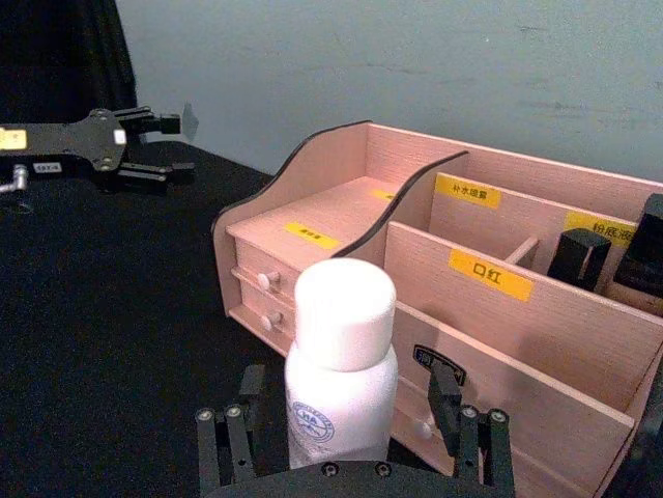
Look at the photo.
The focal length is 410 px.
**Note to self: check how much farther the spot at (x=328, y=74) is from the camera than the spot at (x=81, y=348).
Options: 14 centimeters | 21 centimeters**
21 centimeters

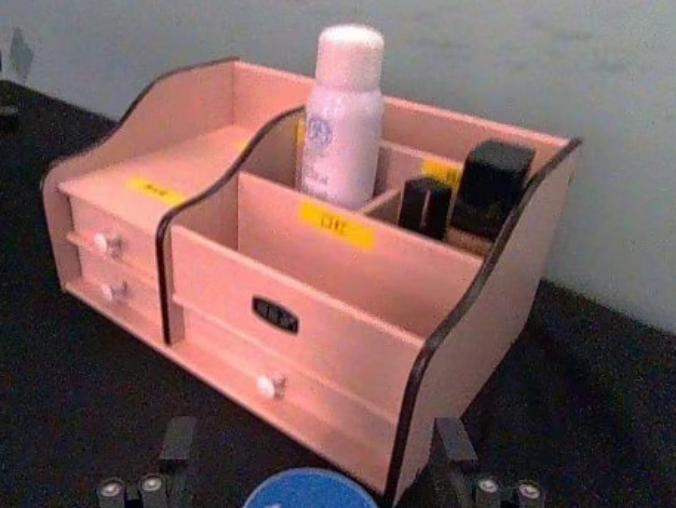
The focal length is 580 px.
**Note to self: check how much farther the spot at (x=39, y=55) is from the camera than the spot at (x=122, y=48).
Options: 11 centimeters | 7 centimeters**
11 centimeters

